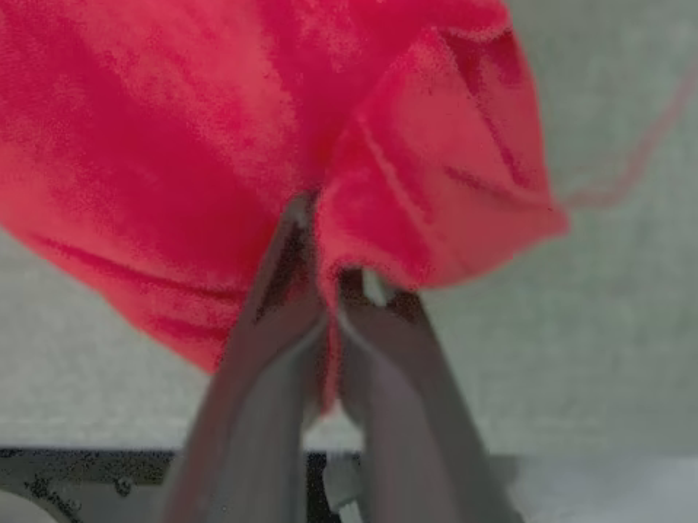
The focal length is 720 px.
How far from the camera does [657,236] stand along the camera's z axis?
10.9 cm

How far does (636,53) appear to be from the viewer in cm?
9.9

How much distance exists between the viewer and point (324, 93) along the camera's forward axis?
106 mm

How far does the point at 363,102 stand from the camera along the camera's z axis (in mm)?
105

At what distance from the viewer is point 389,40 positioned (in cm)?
10.3

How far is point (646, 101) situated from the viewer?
0.102m

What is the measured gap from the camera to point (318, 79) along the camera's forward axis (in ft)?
0.346
